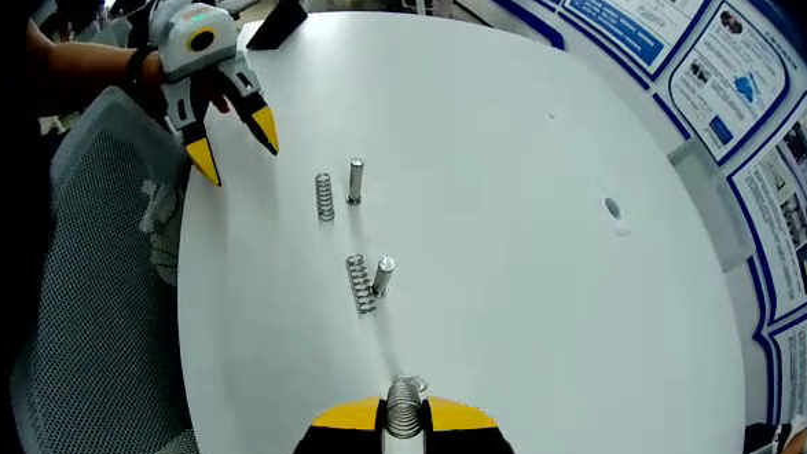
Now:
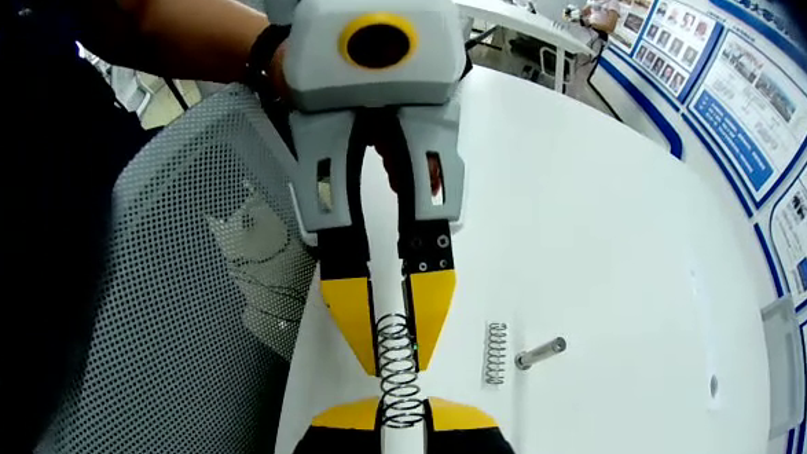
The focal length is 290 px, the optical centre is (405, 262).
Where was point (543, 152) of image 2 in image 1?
[368, 58]
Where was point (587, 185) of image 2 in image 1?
[414, 70]
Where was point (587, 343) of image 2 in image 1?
[422, 176]
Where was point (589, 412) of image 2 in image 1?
[441, 229]
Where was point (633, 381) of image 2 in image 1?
[489, 201]
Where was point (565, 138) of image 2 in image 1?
[393, 43]
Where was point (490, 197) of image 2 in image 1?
[314, 101]
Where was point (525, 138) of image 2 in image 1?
[351, 53]
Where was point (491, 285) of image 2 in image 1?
[318, 156]
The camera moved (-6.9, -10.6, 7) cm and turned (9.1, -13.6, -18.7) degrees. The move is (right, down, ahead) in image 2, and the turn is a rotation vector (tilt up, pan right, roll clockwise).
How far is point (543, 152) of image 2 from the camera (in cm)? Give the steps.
In image 1: (368, 58)
Lens distortion: too large to triangulate
Depth by eye ≈ 39.3 cm
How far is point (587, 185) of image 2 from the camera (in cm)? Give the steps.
In image 1: (414, 70)
Lens distortion: too large to triangulate
Depth by eye ≈ 37.2 cm
